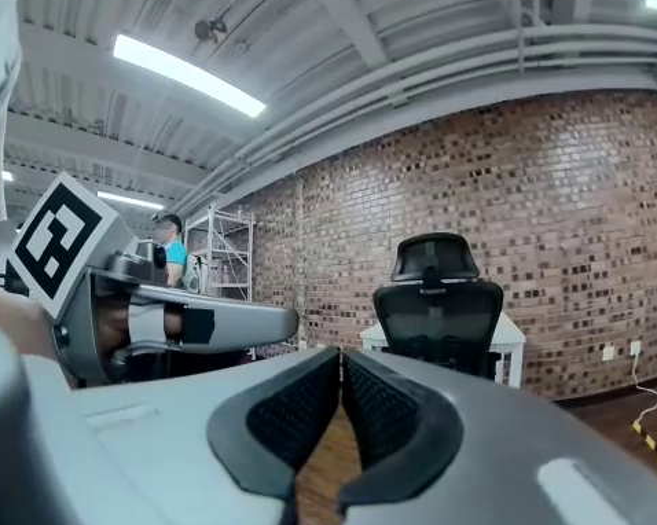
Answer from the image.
Depth check: which is nearer the camera, the chair at [439, 311] or the surface at [378, 95]?
Answer: The chair at [439, 311].
Which one is closer to the lens, the surface at [311, 70] or the surface at [510, 83], in this image?
Answer: The surface at [510, 83].
More than 190 centimetres between the camera and the surface at [224, 286]? (Y/N)
Answer: Y.
